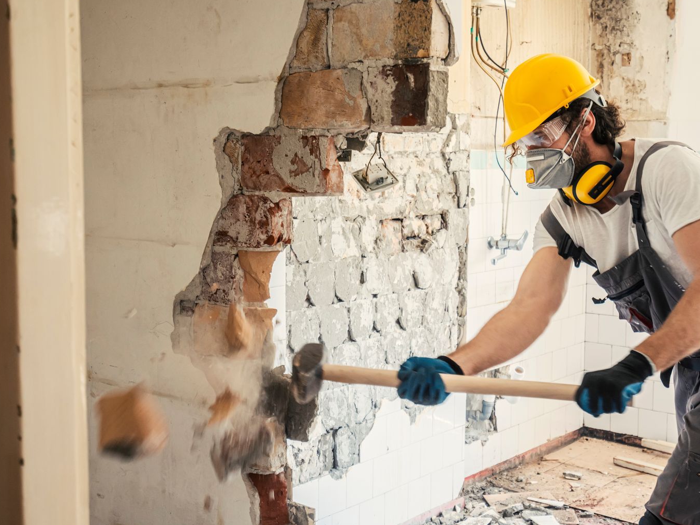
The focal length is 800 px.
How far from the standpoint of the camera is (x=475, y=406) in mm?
4086

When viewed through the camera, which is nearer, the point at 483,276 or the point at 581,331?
the point at 483,276

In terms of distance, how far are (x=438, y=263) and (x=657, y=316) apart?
1.41 meters

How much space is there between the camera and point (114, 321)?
86.8 inches

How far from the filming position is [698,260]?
6.77ft

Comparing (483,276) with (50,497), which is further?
(483,276)

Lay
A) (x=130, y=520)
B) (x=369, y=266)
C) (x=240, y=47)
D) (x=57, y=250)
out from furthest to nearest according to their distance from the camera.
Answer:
(x=369, y=266), (x=130, y=520), (x=240, y=47), (x=57, y=250)

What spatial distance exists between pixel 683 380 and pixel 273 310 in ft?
4.42

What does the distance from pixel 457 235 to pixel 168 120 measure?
1.99 m

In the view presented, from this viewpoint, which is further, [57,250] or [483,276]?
[483,276]

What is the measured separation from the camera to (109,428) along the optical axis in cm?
193

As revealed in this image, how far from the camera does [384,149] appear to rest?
11.1 feet

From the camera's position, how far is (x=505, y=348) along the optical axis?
2438 mm

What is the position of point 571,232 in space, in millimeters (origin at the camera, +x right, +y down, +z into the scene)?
(709, -96, 2521)

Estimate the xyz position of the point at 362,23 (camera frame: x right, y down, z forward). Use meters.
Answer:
(0.03, -0.52, 1.72)

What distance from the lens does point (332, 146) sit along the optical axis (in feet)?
6.19

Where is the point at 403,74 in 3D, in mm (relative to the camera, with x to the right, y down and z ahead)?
(113, -400, 1682)

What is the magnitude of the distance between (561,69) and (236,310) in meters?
1.21

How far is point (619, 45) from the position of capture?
481 cm

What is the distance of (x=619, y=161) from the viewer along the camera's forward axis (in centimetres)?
235

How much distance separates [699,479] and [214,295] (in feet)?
4.74

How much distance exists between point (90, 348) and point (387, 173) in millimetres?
1579

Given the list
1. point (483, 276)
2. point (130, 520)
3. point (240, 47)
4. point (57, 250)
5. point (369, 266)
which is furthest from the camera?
point (483, 276)
